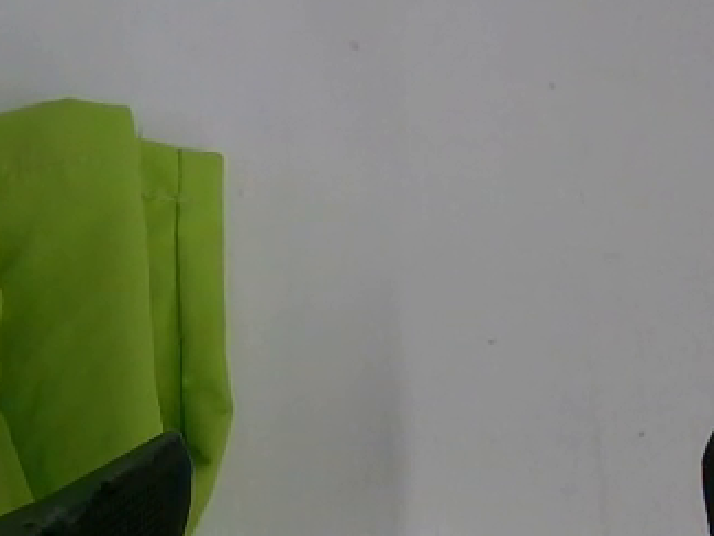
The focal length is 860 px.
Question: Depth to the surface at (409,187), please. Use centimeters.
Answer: 30.7 cm

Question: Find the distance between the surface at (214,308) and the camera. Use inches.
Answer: 10.3 in

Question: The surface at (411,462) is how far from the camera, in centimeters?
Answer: 27.4 cm

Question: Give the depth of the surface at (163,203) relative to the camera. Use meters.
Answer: 0.266 m

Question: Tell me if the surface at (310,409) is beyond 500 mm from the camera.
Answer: No

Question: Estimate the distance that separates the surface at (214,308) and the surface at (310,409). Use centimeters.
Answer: 4.3 cm

